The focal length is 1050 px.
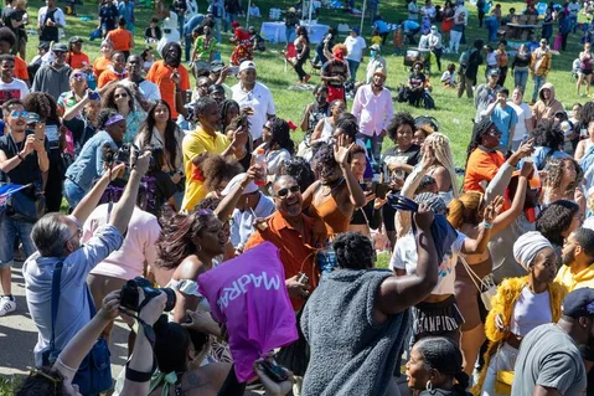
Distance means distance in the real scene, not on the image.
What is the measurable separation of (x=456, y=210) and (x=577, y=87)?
2088cm

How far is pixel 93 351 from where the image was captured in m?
5.64

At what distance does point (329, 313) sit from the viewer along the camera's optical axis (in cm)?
518

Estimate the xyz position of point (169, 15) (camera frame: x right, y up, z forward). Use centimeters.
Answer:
(-314, 448, 2584)

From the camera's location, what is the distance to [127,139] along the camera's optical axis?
10.2 meters

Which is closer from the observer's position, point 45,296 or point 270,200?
point 45,296

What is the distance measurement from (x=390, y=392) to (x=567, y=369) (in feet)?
2.91

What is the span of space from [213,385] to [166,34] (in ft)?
68.7

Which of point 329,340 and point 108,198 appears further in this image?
point 108,198

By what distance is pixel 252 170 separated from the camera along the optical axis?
7469mm

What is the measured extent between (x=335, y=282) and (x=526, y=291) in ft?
5.79

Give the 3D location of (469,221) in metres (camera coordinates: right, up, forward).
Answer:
(1.22, -0.17, 7.39)

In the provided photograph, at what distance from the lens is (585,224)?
7765mm

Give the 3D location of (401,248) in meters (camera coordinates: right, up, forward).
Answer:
(0.68, -0.33, 6.80)

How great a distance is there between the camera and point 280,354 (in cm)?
678

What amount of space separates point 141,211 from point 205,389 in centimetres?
285

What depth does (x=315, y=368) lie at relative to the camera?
203 inches

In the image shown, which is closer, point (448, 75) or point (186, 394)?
point (186, 394)

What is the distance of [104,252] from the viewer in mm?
5720

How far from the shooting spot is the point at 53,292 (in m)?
5.66

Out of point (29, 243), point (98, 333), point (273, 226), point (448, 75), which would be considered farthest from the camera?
point (448, 75)

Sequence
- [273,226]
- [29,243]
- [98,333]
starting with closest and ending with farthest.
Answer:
[98,333]
[273,226]
[29,243]

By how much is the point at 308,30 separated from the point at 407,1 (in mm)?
11896
